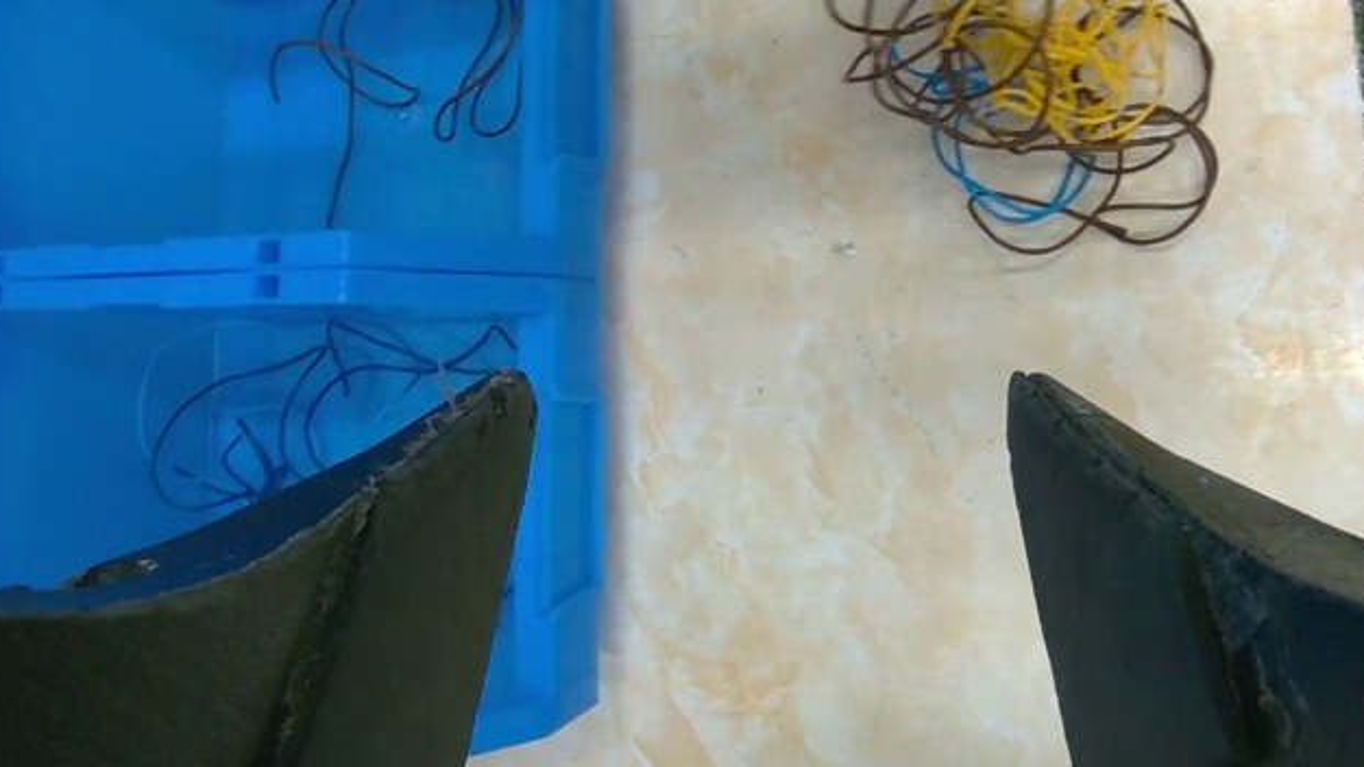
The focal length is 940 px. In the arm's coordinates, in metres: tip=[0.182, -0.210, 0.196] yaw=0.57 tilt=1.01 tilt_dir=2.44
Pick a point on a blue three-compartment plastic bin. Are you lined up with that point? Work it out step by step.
Blue three-compartment plastic bin: at (279, 99)
Spot straight below the gripper: (1003, 374)
Gap right in the image ≈ -0.326 m
Gap up in the image ≈ 0.125 m
Image right, in the arm's axes = (cos(yaw), sin(yaw)) = (cos(0.57), sin(0.57)) = (0.842, 0.540)
Image up, in the arm's axes = (-sin(yaw), cos(yaw)) = (-0.540, 0.842)
Move = gap right × image right + gap up × image up = -0.326 × (0.842, 0.540) + 0.125 × (-0.540, 0.842) = (-0.342, -0.071) m
Goal = tip + move = (0.182, -0.210) + (-0.342, -0.071) = (-0.160, -0.281) m
Distance to move = √((-0.342)² + (-0.071)²) = 0.349 m
Lined up (within 0.02 m)? 0.349 ≥ 0.02, so no
